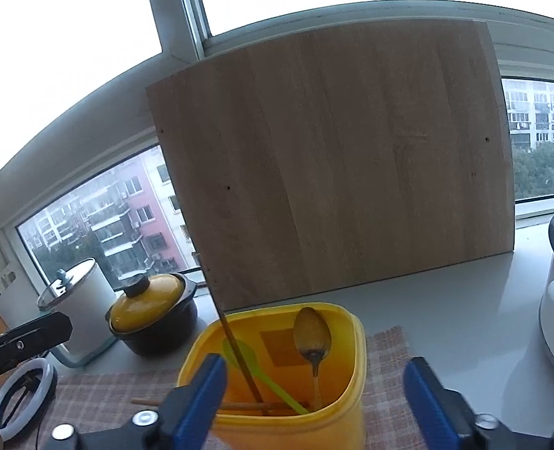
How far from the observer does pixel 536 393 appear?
0.204 m

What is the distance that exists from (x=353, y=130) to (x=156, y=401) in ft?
1.583

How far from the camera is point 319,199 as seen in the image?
0.456 m

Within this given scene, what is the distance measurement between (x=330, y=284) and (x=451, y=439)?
44.4 cm

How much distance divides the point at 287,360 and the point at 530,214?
2.003 ft

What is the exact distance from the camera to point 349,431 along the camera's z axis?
18.0 cm

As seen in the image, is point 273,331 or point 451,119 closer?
point 273,331

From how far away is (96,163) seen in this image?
530mm

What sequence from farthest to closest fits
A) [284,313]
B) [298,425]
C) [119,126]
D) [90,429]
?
[119,126], [90,429], [284,313], [298,425]

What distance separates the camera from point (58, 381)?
467 millimetres

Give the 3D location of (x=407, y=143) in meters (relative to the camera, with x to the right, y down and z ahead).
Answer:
(0.187, -0.127, 0.414)

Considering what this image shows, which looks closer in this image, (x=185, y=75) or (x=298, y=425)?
(x=298, y=425)

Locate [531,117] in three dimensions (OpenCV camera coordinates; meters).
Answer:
(0.528, -0.264, 0.464)

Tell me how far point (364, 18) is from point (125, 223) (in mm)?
640

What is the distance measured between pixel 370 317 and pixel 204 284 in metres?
0.358

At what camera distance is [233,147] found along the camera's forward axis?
1.466 ft

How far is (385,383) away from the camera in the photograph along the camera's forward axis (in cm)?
29.9

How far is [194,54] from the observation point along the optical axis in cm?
43.4

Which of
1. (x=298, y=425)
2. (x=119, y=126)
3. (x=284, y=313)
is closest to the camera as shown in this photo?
(x=298, y=425)

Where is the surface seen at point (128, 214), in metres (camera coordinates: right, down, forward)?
(-0.340, -0.035, 0.647)

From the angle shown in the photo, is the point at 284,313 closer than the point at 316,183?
Yes

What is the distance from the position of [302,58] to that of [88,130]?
15.75 inches

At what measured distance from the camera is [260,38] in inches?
17.73
